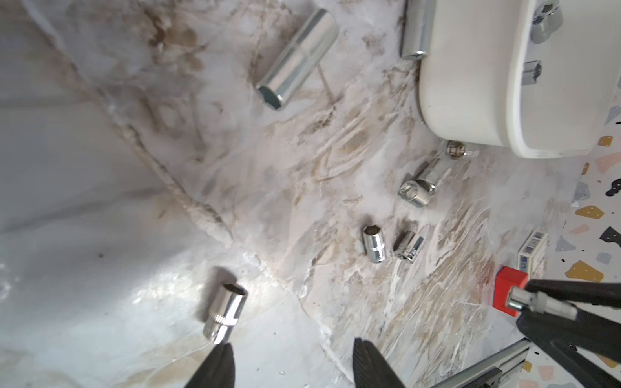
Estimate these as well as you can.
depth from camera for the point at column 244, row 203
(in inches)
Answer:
I'd say 5.3 inches.
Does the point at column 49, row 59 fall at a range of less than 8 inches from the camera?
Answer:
yes
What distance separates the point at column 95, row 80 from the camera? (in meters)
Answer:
0.092 meters, roughly.
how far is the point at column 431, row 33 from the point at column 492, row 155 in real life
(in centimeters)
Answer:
They're about 18.2 centimeters apart.
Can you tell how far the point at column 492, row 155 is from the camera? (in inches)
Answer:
Maybe 12.0 inches.
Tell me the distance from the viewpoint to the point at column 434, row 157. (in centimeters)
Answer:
It's about 23.6 centimeters away.
